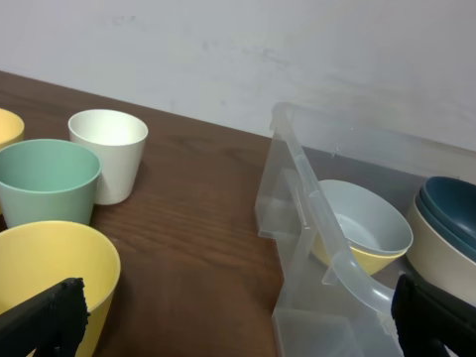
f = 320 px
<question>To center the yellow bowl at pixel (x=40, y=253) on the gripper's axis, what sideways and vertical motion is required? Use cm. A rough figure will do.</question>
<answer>12 cm to the left and 6 cm down</answer>
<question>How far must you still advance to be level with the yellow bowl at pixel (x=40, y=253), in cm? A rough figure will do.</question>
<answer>9 cm</answer>
